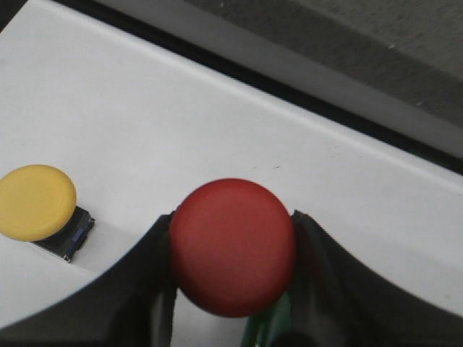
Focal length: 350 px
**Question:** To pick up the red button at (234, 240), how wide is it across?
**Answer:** Just about 1.5 in.

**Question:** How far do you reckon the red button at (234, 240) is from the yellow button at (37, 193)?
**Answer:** Close to 4.7 in.

